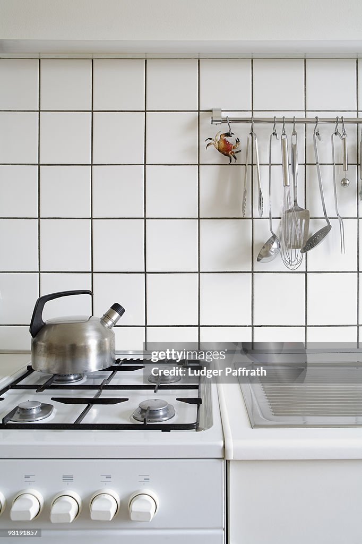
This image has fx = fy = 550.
<question>Do you think the hanging ladle at x=274, y=239 or the crab wall ornament at x=225, y=144 is bigger in real life?</question>
<answer>the hanging ladle</answer>
<question>What's the real length of the hanging tongs at x=246, y=174, longest dimension? (in m) No need to be exact.</question>
<answer>0.3 meters</answer>
<question>Guess the length of the hanging whisk at x=289, y=218. (in m) No need to be exact.</question>
<answer>0.4 meters</answer>
